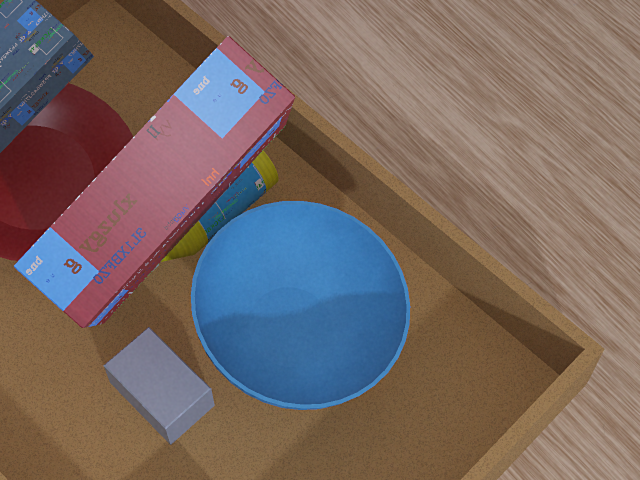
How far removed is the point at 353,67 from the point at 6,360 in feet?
1.365

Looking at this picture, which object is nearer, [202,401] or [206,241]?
[202,401]

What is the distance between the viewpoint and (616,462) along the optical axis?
104.1cm

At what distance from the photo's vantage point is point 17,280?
3.642 ft

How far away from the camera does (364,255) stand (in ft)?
3.429

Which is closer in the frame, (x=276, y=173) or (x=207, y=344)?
(x=207, y=344)

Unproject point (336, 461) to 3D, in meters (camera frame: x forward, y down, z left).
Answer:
(1.037, 0.177, -0.013)

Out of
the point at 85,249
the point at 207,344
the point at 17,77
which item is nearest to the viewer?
the point at 85,249

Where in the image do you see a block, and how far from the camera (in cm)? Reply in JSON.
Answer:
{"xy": [159, 385], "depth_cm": 102.4}

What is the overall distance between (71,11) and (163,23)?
0.103 meters

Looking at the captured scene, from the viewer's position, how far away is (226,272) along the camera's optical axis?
1035mm

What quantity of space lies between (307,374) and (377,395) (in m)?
0.069

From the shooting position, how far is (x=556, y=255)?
1126mm

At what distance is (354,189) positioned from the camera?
44.38 inches

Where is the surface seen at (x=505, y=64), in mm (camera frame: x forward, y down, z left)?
(1219, -165, -174)

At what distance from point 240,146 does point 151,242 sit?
0.305 ft

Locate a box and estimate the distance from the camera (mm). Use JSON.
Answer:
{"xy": [158, 186], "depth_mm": 919}

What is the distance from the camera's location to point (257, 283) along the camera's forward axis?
105.4cm

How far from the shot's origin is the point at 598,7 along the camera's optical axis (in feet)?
4.102
